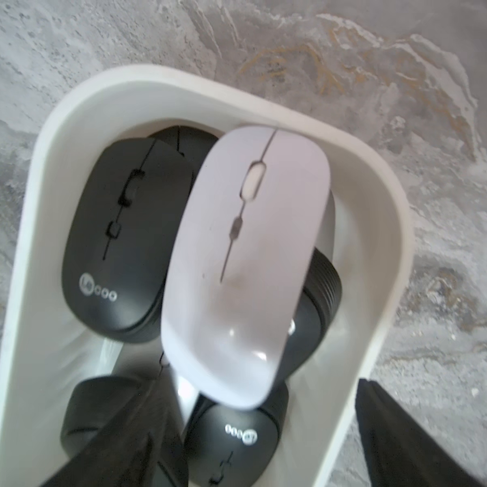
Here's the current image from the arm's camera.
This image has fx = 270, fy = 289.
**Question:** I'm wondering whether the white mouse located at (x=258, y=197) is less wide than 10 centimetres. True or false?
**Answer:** True.

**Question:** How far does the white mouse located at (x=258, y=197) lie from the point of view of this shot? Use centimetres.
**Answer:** 10.4 centimetres.

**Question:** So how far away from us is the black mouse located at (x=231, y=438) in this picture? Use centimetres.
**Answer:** 17.3 centimetres.

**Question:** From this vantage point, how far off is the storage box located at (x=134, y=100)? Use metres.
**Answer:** 0.116 metres.

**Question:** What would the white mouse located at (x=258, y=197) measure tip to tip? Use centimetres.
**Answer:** 10.4 centimetres.

